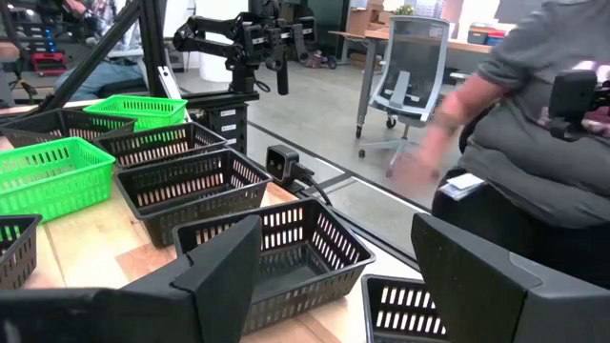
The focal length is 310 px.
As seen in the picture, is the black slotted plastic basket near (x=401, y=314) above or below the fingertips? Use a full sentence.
The black slotted plastic basket near (x=401, y=314) appears below the fingertips in the picture.
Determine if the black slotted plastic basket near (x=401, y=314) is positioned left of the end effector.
No
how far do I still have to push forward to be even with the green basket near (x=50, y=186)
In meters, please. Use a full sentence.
Counting only the direction the gripper points, the green basket near (x=50, y=186) is ahead of the jaw tips by 0.224 m.
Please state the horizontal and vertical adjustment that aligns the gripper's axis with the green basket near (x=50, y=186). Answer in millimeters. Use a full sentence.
It's 304 mm to the left and 75 mm down in the gripper's frame.
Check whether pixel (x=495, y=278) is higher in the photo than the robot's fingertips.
No.
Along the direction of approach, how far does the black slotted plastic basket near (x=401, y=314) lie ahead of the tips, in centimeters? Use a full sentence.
In the gripper's forward direction, the gap from the tips to the black slotted plastic basket near (x=401, y=314) measures 11.7 cm.
